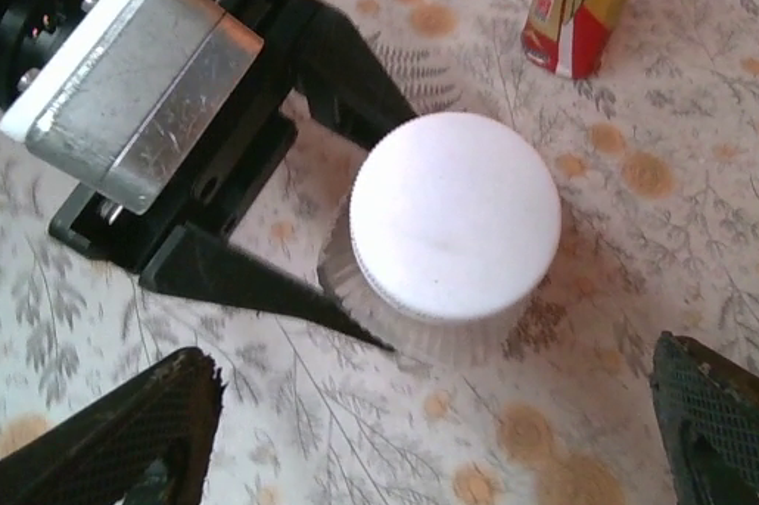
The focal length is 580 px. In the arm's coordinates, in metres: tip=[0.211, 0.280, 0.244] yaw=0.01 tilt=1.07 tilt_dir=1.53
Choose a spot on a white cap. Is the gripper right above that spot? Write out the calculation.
White cap: pixel (454, 209)
Where the gripper would land: (398, 502)
Error right in the picture ≈ 0.002 m
Error up in the picture ≈ 0.026 m
Picture right, in the arm's axes = (cos(yaw), sin(yaw)) = (cos(0.01), sin(0.01)) = (1.000, 0.010)
Picture up, in the arm's axes = (-sin(yaw), cos(yaw)) = (-0.010, 1.000)
Move = error right × picture right + error up × picture up = 0.002 × (1.000, 0.010) + 0.026 × (-0.010, 1.000) = (0.002, 0.026) m
Target = tip + move = (0.211, 0.280) + (0.002, 0.026) = (0.213, 0.306) m
Distance to move = √(0.002² + 0.026²) = 0.026 m
Lined up (within 0.02 m)? 0.026 ≥ 0.02, so no
